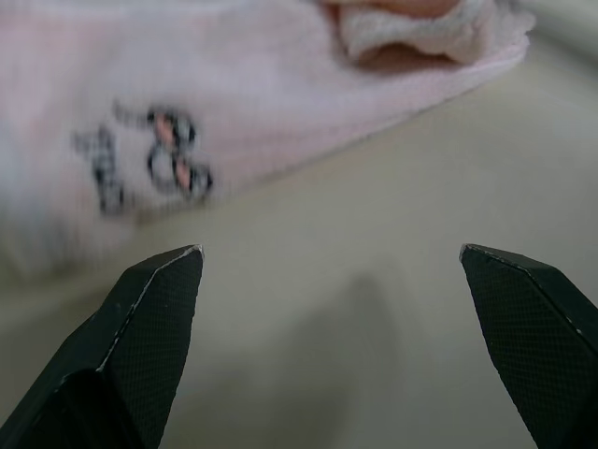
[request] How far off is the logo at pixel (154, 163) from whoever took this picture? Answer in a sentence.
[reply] The distance between the lens and the logo at pixel (154, 163) is 119 millimetres.
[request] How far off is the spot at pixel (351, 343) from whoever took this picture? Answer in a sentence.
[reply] The distance between the lens and the spot at pixel (351, 343) is 111 millimetres.
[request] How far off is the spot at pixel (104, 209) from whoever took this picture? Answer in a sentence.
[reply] The distance between the lens and the spot at pixel (104, 209) is 111 millimetres.
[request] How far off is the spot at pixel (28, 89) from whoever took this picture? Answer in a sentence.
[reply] The distance between the lens and the spot at pixel (28, 89) is 127 millimetres.
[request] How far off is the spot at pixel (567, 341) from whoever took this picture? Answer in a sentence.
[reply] The distance between the lens and the spot at pixel (567, 341) is 61 millimetres.
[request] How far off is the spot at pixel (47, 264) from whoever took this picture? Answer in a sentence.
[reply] The distance between the lens and the spot at pixel (47, 264) is 102 millimetres.
